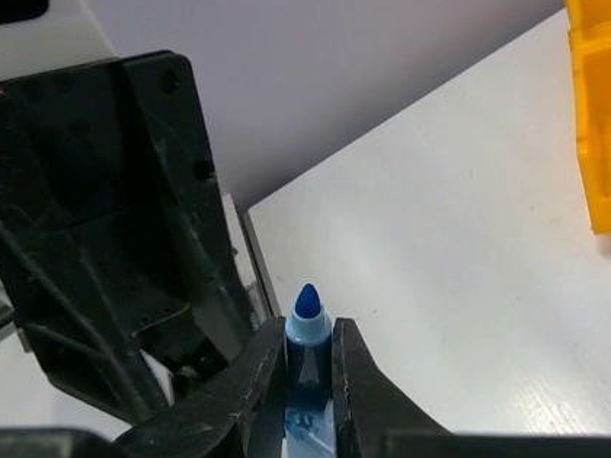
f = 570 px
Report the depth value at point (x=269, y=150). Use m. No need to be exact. ~0.76 metres
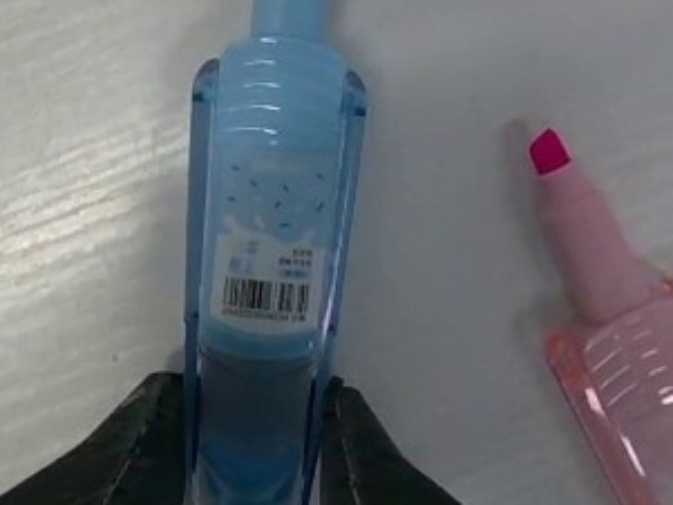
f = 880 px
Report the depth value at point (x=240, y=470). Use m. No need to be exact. ~0.14 metres
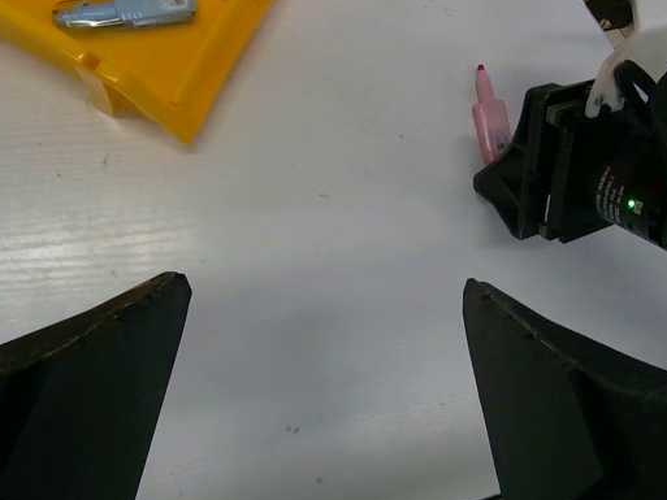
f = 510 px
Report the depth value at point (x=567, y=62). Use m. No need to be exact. ~0.44 metres
